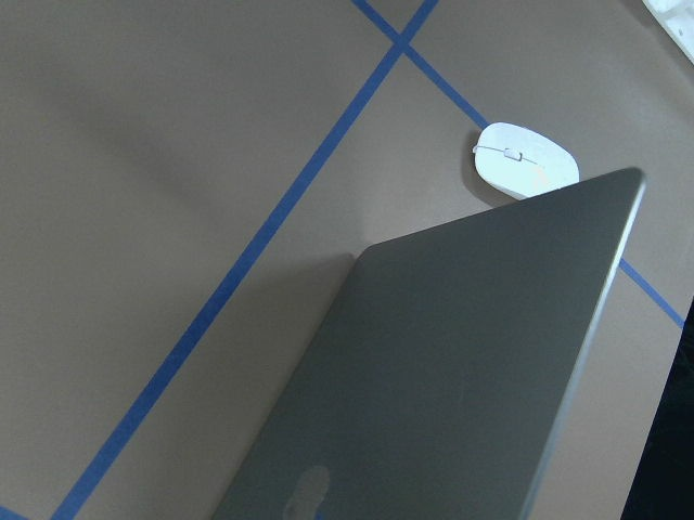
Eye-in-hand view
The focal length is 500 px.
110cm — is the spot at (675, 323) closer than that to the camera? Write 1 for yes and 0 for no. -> 1
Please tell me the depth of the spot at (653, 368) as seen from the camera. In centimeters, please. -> Around 46.3cm.
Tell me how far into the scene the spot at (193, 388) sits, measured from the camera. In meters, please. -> Around 0.297m.
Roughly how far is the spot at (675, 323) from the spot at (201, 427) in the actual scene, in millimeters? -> Around 443mm.
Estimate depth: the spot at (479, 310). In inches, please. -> Around 8.0in.
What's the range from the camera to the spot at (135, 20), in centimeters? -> Around 30.5cm.
